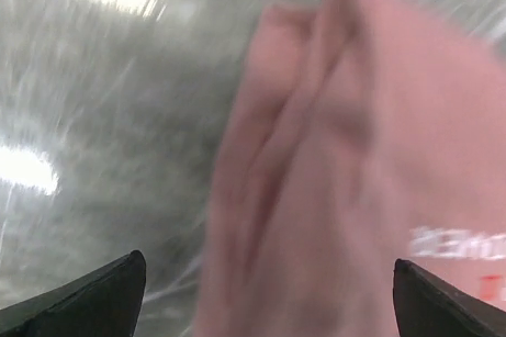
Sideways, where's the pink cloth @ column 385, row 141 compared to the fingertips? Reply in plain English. For the fingers to line up with the pink cloth, the hand should shift 1.8 in right.
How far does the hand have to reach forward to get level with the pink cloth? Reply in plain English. In the gripper's forward direction, the gap from the tips to the pink cloth measures 1.9 in.
